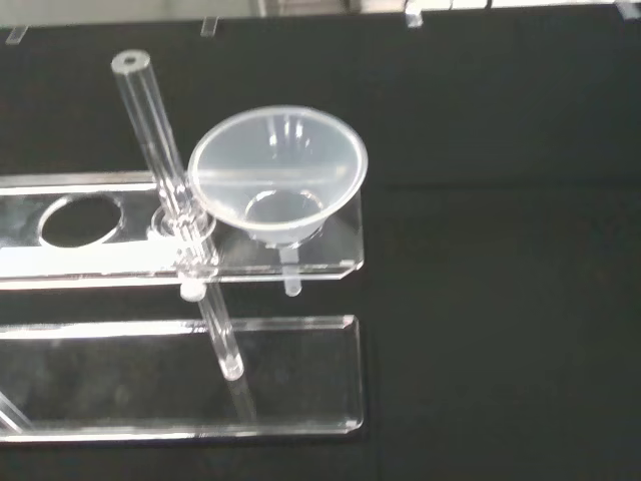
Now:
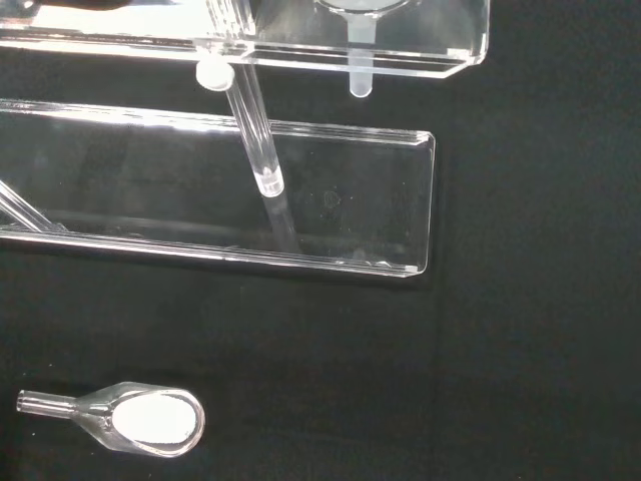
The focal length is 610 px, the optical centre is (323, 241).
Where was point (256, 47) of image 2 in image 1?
[220, 271]
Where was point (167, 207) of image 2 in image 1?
[149, 399]
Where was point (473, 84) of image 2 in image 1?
[381, 278]
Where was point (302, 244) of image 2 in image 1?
[261, 415]
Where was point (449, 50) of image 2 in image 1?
[342, 261]
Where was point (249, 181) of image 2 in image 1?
[216, 369]
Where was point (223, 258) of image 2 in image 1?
[196, 435]
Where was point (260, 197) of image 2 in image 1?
[225, 381]
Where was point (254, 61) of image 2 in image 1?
[219, 280]
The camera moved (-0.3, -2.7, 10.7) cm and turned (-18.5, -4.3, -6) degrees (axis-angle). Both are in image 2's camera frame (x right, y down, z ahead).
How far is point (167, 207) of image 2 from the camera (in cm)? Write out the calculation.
Same point in image 1: (149, 399)
Lens distortion: small
Corrected for the turn = (149, 399) rotated by (18.5, 4.3, 6) degrees = (197, 182)
Disparity in x = 197 - 167 = 30 px
Pixels from centre = 197 - 323 = -126 px
Depth = (focal length × move right - pixels from centre × move ahead) / disparity = (610 × (-0.3) - (-126) × 10.7) / 30 = (-183 - (-1348.2)) / 30 = 1165.2 / 30 = 38.8 cm
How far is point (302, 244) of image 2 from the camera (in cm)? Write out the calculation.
Same point in image 1: (261, 415)
Lens distortion: small
Corrected for the turn = (261, 415) rotated by (18.5, 4.3, 6) degrees = (302, 209)
Disparity in y = 209 - 244 = -35 px
Pixels from centre = 209 - 241 = -32 px
Depth = (focal length × move down - pixels from centre × move ahead) / disparity = (610 × (-2.7) - (-32) × 10.7) / (-35) = (-1647 - (-342.4)) / (-35) = -1304.6 / (-35) = 37.3 cm
